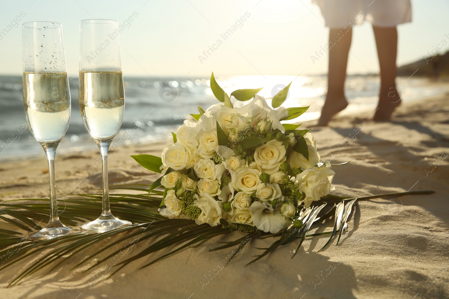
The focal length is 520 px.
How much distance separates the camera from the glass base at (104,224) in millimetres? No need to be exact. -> I'd estimate 566mm.
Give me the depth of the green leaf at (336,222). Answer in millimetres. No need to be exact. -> About 566mm.
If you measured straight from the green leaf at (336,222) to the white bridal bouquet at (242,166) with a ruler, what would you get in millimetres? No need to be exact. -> Just about 121mm.
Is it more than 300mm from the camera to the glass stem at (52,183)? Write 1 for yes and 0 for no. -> 1
